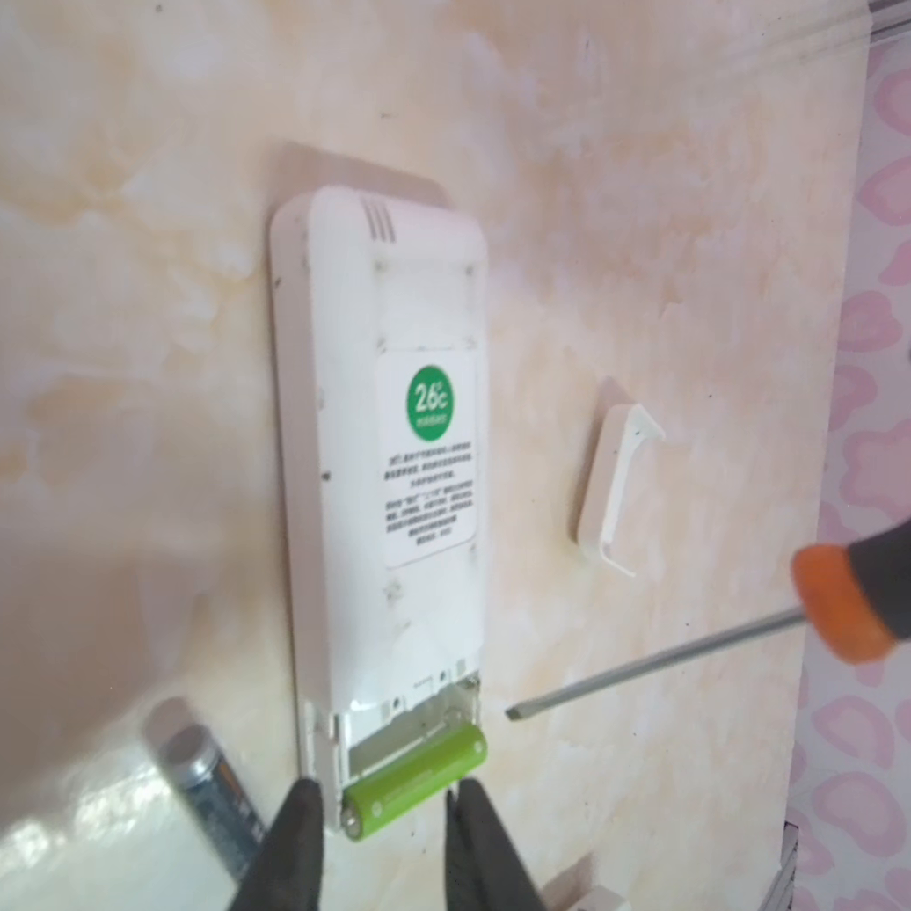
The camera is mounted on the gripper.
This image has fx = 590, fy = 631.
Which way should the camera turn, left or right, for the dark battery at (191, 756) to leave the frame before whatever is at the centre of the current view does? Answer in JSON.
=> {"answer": "right"}
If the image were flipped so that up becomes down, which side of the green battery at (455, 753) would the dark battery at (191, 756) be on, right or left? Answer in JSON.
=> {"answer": "left"}
